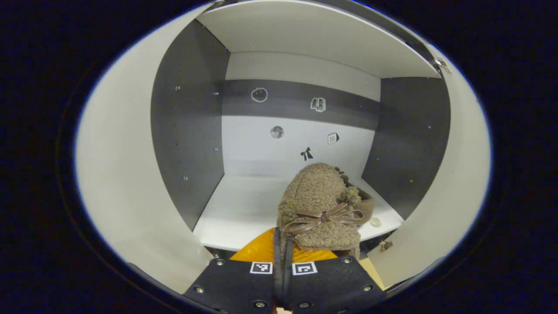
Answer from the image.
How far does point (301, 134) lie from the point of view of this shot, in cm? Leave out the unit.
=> 39.9
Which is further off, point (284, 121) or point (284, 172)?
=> point (284, 172)
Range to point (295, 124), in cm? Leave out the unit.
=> 38.5
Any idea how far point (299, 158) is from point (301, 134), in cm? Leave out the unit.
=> 8.7
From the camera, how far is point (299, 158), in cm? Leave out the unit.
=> 43.2
